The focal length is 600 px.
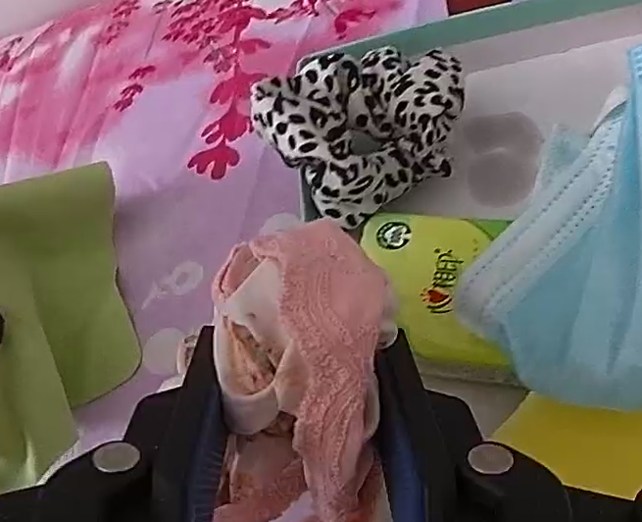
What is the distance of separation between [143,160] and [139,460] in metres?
0.211

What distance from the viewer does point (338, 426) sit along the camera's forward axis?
9.5 cm

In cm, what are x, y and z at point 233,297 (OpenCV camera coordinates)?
(-1.6, 0.7, 10.8)

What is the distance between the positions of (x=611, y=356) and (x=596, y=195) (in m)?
0.051

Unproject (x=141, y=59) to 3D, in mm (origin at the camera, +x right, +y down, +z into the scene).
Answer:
(-99, -110, 310)

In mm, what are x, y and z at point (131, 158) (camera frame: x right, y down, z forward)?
(-90, -47, 273)

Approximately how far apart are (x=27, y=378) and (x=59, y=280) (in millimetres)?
46

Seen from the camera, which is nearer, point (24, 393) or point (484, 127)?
point (24, 393)

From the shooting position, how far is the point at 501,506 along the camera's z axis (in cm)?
7.4

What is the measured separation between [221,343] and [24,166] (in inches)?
9.60

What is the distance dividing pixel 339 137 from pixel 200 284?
83 millimetres

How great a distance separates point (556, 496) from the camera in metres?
0.075

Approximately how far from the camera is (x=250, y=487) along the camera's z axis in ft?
0.368

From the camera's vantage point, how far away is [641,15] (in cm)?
21.7

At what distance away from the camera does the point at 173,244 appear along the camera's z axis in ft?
0.788

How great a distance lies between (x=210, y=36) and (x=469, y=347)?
0.223 metres

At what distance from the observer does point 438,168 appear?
19.8 centimetres

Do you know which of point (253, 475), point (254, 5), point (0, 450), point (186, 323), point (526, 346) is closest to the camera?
point (253, 475)

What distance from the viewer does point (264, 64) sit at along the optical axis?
0.281 m

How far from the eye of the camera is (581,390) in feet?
0.387

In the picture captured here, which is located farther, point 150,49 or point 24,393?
point 150,49

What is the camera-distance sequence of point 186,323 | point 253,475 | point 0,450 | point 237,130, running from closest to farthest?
point 253,475 < point 0,450 < point 186,323 < point 237,130

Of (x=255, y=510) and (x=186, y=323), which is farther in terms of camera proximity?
(x=186, y=323)
